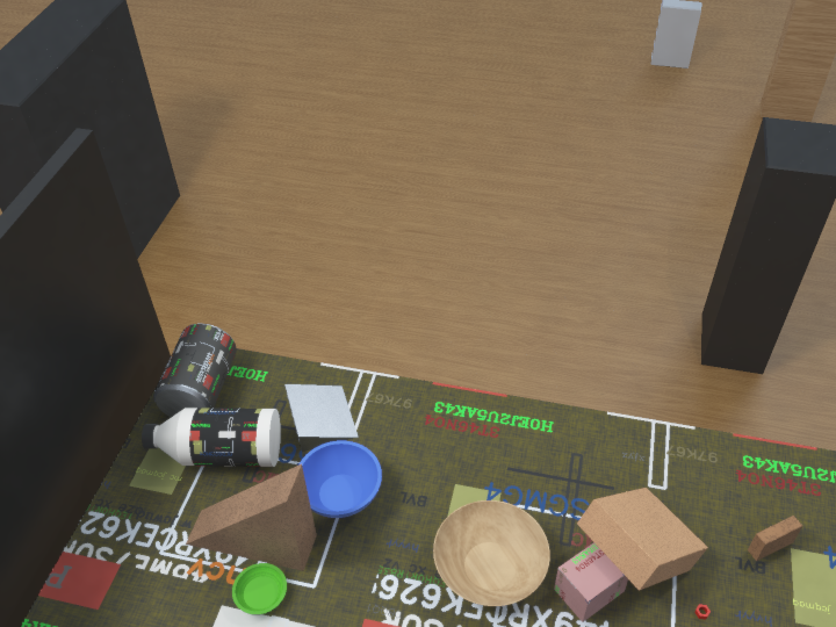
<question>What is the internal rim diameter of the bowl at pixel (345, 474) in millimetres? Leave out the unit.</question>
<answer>90</answer>
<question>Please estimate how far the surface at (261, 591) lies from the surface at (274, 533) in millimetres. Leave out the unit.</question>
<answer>78</answer>
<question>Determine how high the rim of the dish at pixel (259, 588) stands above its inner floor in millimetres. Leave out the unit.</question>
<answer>10</answer>
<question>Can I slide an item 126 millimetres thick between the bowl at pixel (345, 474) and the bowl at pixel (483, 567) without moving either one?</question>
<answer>No</answer>
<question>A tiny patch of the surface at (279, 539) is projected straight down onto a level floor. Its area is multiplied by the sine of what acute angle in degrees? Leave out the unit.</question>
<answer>0</answer>
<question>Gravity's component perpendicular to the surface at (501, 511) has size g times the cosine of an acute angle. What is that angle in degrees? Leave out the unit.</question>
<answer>50</answer>
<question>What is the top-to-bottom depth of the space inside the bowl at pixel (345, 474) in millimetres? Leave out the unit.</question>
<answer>34</answer>
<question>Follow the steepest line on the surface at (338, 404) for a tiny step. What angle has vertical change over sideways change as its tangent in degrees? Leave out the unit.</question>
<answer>24</answer>
